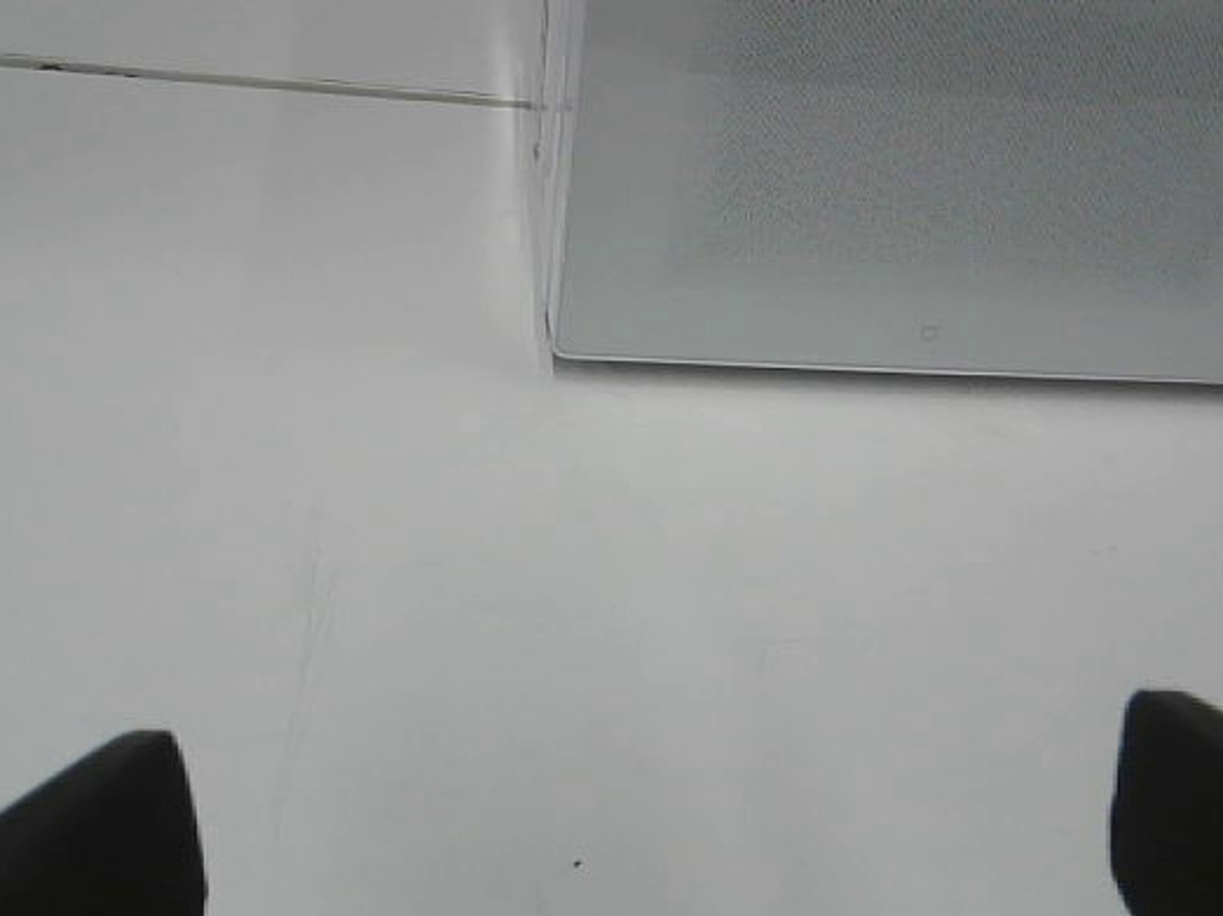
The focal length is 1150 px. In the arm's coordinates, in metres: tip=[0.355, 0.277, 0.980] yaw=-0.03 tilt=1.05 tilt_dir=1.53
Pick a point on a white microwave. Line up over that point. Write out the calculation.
White microwave: at (975, 188)
Where the gripper would land: below the image
Offset right in the image ≈ 0.122 m
Offset up in the image ≈ 0.309 m
Image right, in the arm's axes = (cos(yaw), sin(yaw)) = (cos(-0.03), sin(-0.03)) = (1.000, -0.030)
Image up, in the arm's axes = (-sin(yaw), cos(yaw)) = (0.030, 1.000)
Move = offset right × image right + offset up × image up = 0.122 × (1.000, -0.030) + 0.309 × (0.030, 1.000) = (0.131, 0.305) m
New position = tip + move = (0.355, 0.277) + (0.131, 0.305) = (0.486, 0.582) m
Distance to move = √(0.131² + 0.305²) = 0.332 m
Already lined up (within 0.02 m)? 0.332 ≥ 0.02, so no
